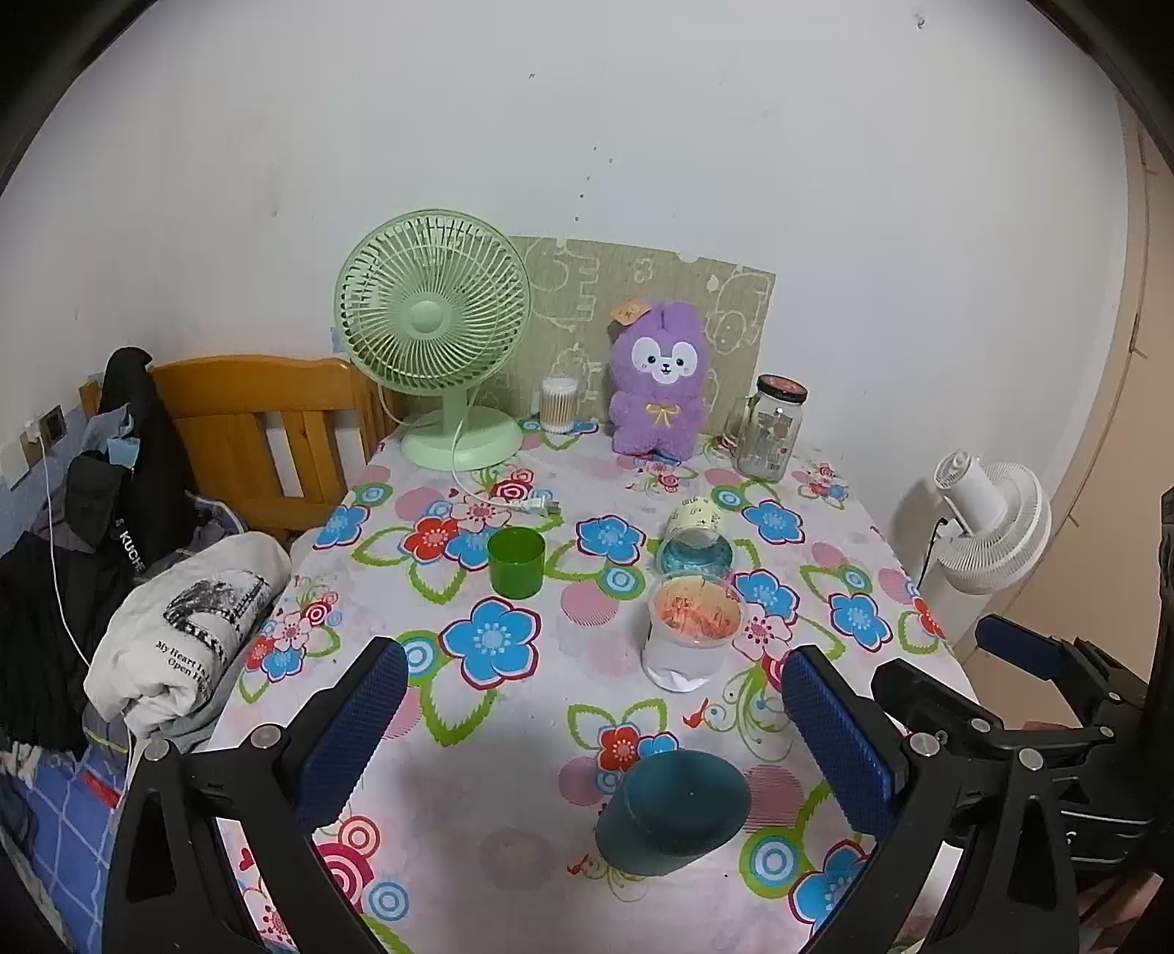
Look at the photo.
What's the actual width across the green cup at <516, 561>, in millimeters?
about 49 mm
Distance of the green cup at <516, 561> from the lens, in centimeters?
about 42.1 cm
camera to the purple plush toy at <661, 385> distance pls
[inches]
about 23.1 in
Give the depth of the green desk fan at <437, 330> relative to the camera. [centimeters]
about 42.0 cm
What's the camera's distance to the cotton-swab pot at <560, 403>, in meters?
about 0.654 m
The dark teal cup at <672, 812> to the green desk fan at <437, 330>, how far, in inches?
about 17.8 in
